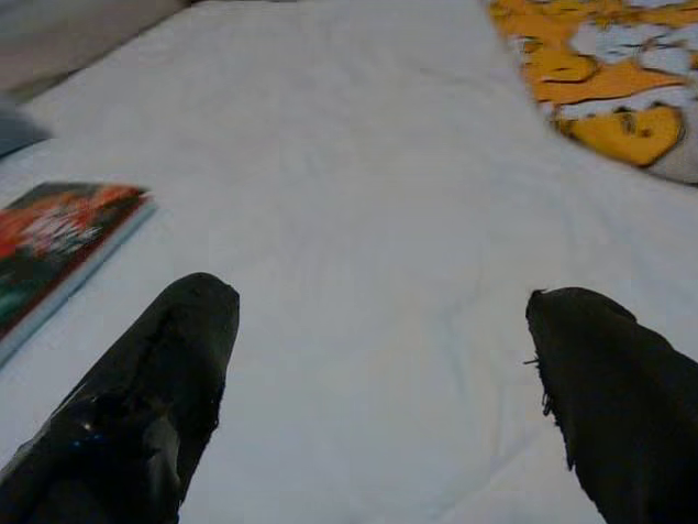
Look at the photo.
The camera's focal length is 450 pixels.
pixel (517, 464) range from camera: 24 cm
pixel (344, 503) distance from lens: 24 cm
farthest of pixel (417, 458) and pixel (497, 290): Pixel (497, 290)
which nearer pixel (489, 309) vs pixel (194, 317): Pixel (194, 317)
